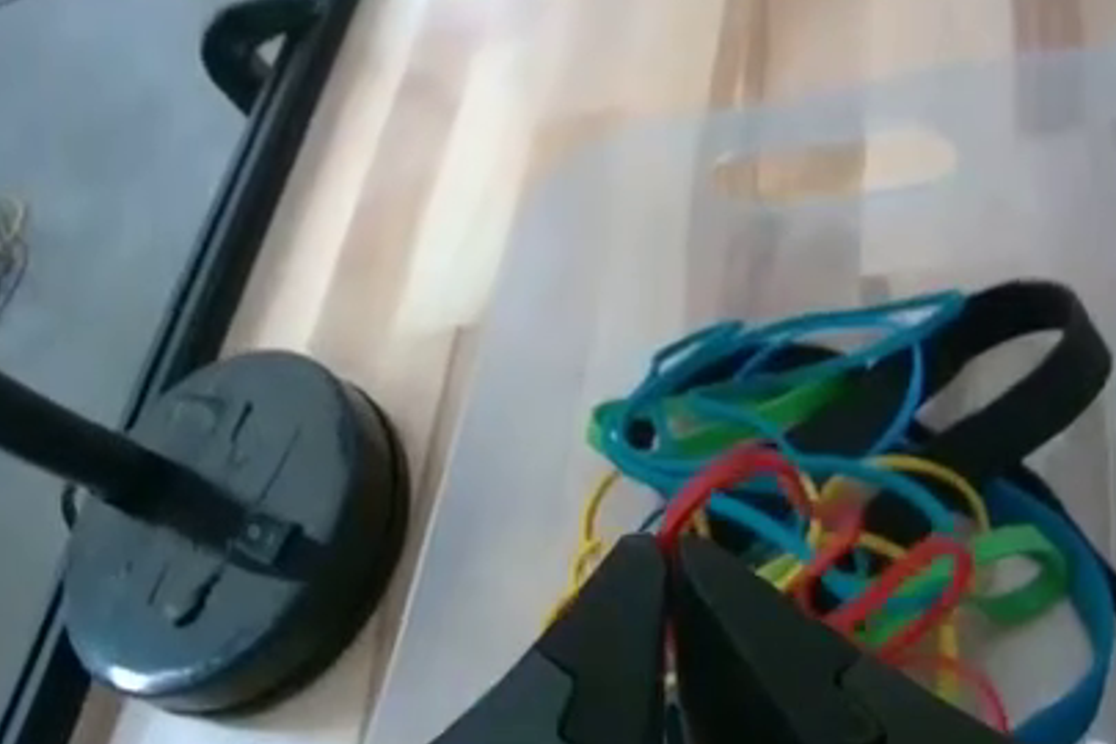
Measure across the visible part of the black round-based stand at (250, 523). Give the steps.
Physical size ≈ 11.4 cm
Opposite edges: (143, 696), (338, 382)
Size in the image = √((338 − 143)² + (696 − 382)²) = 370 px
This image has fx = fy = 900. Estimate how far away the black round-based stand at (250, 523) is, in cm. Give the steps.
Distance from the camera = focal length × physical size / size in the image = 900 × 11.4 / 370 = 27.7 cm
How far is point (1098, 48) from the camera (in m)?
0.261
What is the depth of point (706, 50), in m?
0.337
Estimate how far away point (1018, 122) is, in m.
0.262
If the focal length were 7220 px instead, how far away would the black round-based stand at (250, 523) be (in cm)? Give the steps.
Distance from the camera = focal length × physical size / size in the image = 7220 × 11.4 / 370 = 222.5 cm
